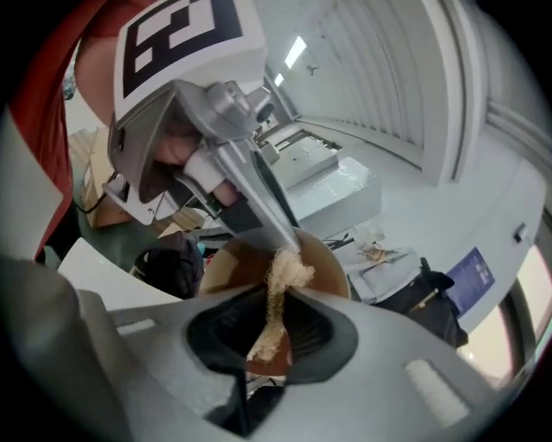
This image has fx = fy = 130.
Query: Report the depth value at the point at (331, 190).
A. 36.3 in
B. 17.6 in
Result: A. 36.3 in
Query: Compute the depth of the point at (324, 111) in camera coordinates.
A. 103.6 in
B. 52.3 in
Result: A. 103.6 in
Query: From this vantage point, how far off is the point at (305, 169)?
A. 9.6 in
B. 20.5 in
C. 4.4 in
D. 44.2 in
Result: D. 44.2 in
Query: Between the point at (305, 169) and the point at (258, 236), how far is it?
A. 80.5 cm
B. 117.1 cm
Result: B. 117.1 cm
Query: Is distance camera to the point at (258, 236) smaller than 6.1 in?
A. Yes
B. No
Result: A. Yes
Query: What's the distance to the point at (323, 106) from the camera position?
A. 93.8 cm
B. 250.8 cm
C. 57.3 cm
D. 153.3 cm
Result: B. 250.8 cm
